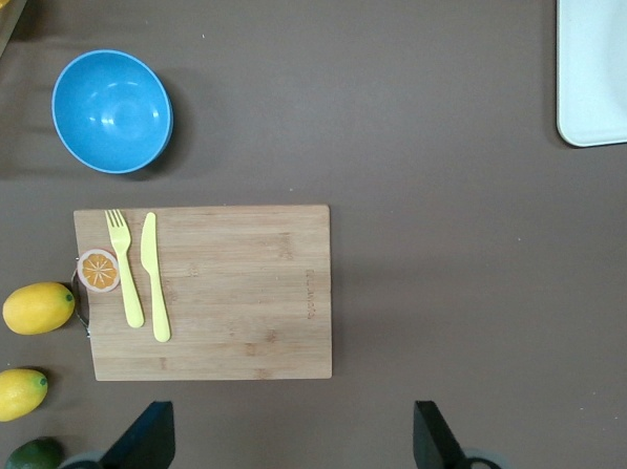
Compared with the jaws, the cutting board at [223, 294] is off to the left.
To be level with the cutting board, the gripper must still advance 37.3 centimetres.
